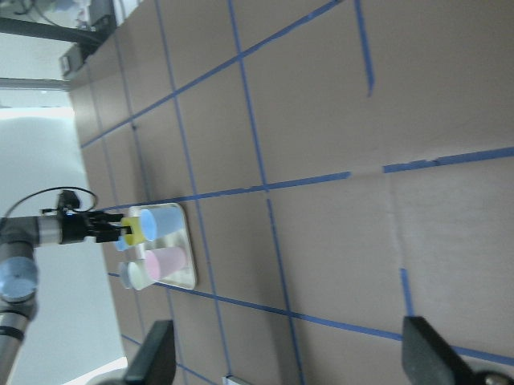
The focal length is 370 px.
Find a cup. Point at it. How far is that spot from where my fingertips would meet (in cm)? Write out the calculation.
Where the fingertips would meet: pixel (286, 326), depth ≈ 16.0 cm
Cup: pixel (166, 261), depth ≈ 89.3 cm
Forward = object depth - fingertip depth = 89.3 - 16.0 = 73.3 cm
Right of the fingertips ≈ -23.2 cm
Down from the fingertips ≈ 10.6 cm
Distance = √(forward² + right² + down²) = √(73.3² + (-23.2)² + 10.6²) = 77.6 cm
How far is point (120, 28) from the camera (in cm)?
98.8
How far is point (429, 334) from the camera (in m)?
0.127
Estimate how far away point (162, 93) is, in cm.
89.0
